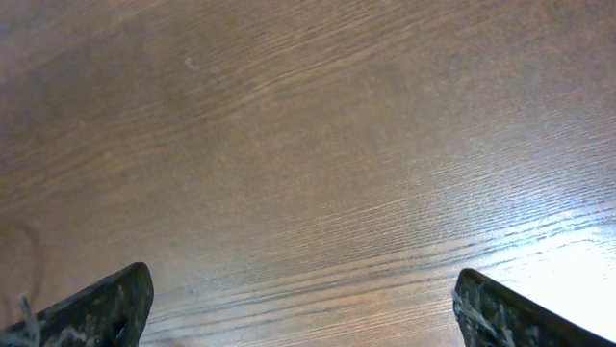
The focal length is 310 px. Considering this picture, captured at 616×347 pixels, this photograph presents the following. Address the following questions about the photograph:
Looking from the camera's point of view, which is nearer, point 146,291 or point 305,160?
point 146,291

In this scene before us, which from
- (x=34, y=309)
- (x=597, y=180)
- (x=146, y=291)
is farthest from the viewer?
(x=34, y=309)

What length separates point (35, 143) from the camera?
27.5 centimetres

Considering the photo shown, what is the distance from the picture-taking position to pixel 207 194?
0.844 feet

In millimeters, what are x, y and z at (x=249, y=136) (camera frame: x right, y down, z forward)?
(-43, -28, 245)

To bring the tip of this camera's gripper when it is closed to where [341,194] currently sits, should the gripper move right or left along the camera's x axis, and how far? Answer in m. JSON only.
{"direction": "right", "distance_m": 0.028}

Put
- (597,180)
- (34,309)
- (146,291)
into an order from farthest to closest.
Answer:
(34,309)
(597,180)
(146,291)

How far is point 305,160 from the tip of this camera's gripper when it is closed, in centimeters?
15.3

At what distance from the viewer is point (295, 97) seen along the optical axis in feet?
0.771

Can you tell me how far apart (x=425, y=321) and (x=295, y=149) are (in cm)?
16.9

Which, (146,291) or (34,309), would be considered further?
(34,309)

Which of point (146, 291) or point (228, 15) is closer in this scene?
point (146, 291)

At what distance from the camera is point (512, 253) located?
0.748 feet

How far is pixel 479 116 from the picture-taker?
0.714 ft

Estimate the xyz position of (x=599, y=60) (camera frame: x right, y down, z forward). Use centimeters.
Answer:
(19.1, -7.3, 20.2)

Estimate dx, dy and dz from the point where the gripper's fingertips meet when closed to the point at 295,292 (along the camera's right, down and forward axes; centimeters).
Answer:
(-0.8, 6.5, 16.3)

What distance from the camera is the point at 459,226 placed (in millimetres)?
231

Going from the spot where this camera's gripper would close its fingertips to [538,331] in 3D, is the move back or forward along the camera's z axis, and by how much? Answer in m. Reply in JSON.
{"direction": "back", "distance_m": 0.032}

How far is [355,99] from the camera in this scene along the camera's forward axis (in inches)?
9.01

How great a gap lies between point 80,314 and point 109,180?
0.239 metres

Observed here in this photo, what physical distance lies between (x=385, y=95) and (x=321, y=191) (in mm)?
85

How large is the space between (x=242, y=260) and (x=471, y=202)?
0.606 feet

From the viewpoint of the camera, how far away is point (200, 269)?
0.269 metres

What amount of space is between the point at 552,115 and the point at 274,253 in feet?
0.737

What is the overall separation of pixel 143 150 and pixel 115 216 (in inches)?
2.64

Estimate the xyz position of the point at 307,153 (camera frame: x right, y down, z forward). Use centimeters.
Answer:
(0.2, -1.4, 24.0)

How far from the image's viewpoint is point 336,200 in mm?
242
